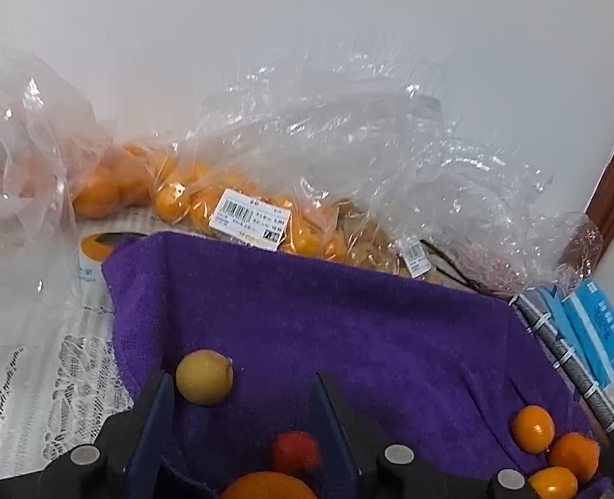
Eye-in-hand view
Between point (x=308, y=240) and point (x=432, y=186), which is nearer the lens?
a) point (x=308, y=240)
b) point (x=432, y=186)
a)
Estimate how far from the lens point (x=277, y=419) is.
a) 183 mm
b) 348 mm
a)
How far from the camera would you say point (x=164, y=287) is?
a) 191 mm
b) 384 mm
a)
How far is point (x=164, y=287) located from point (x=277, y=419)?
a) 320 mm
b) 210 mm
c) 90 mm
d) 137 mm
c)
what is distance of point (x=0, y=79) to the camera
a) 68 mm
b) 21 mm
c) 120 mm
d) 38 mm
c)
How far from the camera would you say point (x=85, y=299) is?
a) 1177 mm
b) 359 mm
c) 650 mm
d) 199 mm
d)
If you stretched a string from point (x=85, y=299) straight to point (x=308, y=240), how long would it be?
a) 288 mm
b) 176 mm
b)
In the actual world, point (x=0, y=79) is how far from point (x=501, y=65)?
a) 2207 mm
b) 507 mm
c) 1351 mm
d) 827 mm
b)
